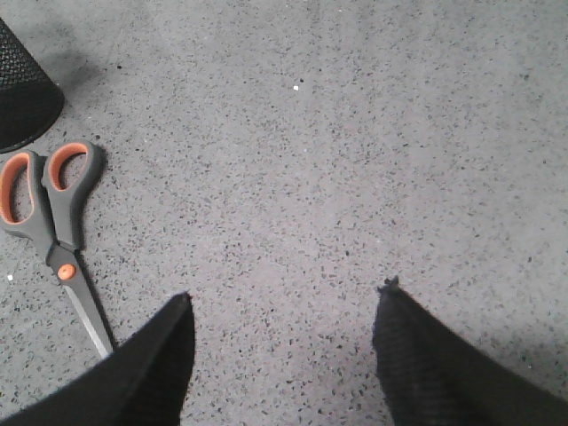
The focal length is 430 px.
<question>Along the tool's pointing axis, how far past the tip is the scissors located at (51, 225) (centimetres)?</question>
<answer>17.0 cm.</answer>
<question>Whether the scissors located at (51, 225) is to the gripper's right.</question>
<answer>Nope.</answer>
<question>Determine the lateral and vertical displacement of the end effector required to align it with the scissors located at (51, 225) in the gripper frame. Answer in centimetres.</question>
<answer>Left by 15.4 cm, down by 4.4 cm.</answer>
